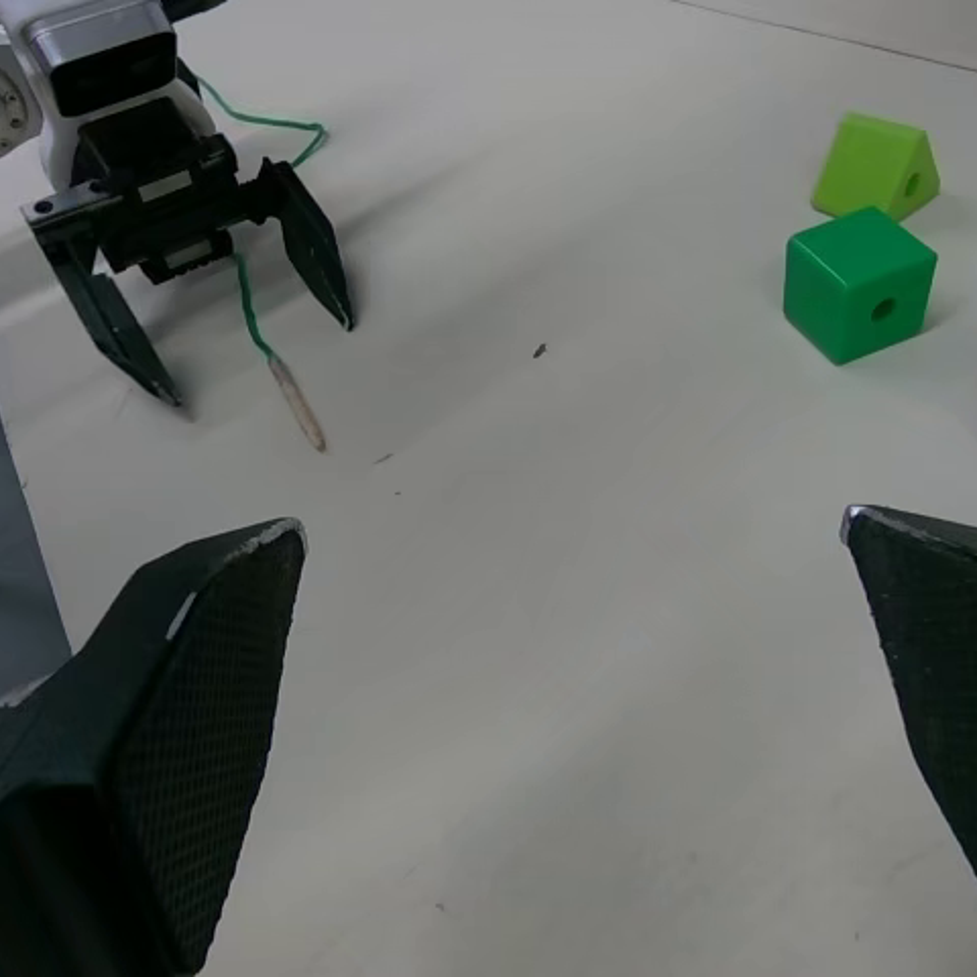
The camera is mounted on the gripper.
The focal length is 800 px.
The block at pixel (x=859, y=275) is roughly 4.2 cm across.
